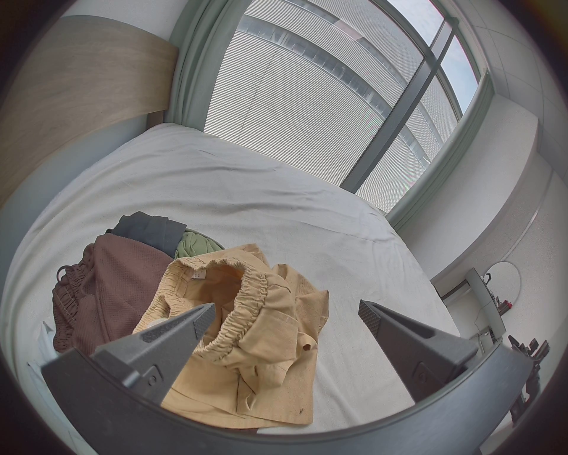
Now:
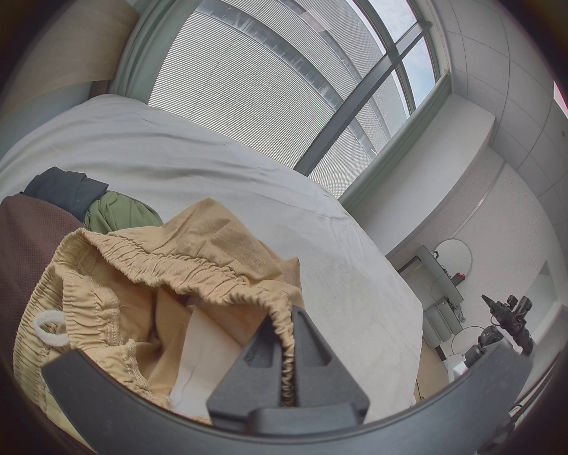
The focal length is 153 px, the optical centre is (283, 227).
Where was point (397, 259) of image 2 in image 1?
[445, 282]
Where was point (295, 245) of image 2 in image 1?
[332, 272]
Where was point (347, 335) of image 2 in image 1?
[364, 357]
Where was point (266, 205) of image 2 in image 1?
[310, 234]
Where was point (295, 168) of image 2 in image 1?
[344, 182]
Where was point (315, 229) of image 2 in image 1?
[354, 255]
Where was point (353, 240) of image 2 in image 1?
[394, 265]
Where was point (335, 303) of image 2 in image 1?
[360, 327]
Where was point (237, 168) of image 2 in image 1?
[286, 196]
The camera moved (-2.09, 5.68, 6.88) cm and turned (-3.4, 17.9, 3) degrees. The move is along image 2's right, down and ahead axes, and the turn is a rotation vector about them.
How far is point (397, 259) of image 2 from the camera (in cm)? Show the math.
Same point in image 1: (445, 282)
Lens distortion: too large to triangulate
Depth ~ 204.5 cm
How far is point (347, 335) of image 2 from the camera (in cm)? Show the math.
Same point in image 1: (364, 357)
Lens distortion: too large to triangulate
Depth ~ 27.3 cm
